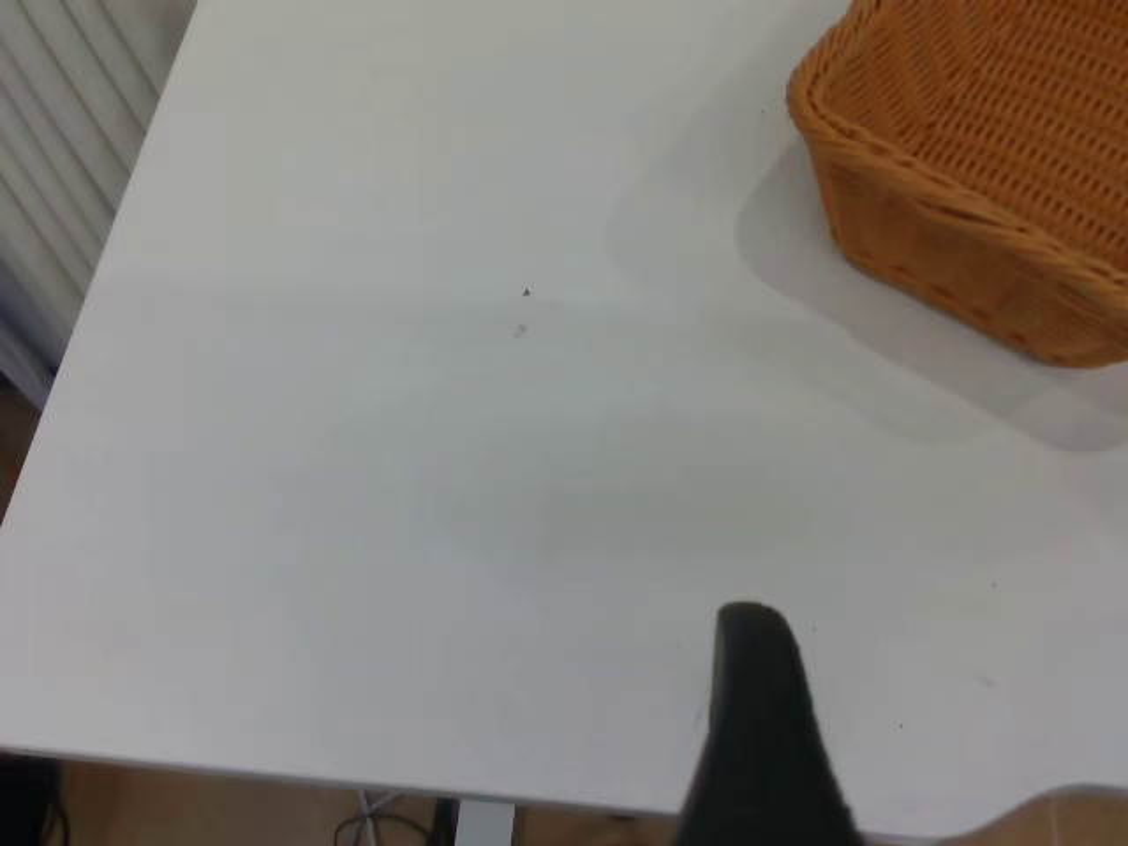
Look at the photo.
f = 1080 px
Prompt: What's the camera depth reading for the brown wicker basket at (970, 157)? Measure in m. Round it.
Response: 0.53

